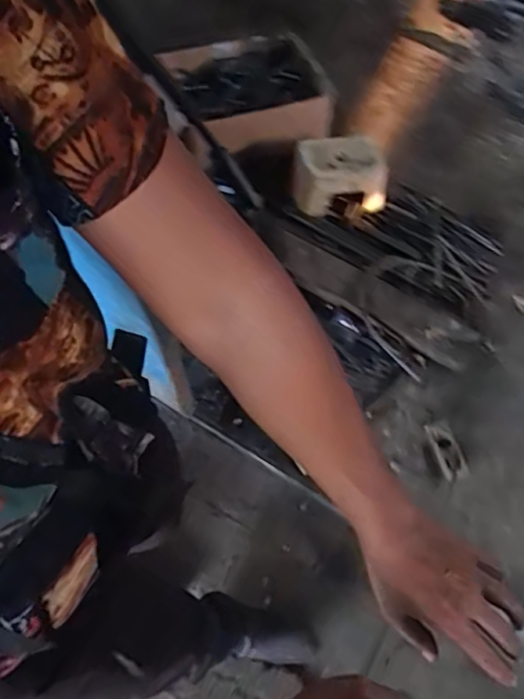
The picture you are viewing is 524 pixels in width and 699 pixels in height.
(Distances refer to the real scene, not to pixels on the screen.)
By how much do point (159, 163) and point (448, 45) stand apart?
2257 millimetres

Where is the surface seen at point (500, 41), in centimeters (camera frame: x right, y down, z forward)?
(92.8, -120.2, 196.5)

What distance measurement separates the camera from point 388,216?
1.675 meters

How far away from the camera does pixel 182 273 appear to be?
0.979 ft

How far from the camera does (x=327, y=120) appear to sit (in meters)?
1.677

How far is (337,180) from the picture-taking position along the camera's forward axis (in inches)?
63.21

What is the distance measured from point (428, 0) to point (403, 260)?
1.331 meters

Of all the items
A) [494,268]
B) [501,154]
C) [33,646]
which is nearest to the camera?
[33,646]

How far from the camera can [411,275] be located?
1577mm

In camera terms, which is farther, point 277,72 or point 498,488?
point 277,72

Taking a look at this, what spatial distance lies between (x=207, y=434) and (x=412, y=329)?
627mm

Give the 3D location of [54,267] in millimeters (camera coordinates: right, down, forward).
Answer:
(-111, -45, 298)

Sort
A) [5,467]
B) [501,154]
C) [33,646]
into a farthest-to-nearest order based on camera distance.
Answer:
[501,154], [33,646], [5,467]

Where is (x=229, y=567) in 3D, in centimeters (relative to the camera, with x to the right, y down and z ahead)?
(-7.0, 49.5, 131.5)

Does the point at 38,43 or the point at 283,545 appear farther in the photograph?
the point at 283,545

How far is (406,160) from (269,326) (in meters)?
1.662

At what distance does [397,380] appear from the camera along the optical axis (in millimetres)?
1509

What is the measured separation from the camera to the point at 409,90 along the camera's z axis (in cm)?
200.8

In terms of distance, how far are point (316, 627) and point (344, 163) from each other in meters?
1.251

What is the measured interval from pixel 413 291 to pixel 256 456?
0.654m

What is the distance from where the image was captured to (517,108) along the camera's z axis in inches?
74.83

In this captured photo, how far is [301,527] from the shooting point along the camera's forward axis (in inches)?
52.67

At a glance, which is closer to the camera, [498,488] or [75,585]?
[75,585]
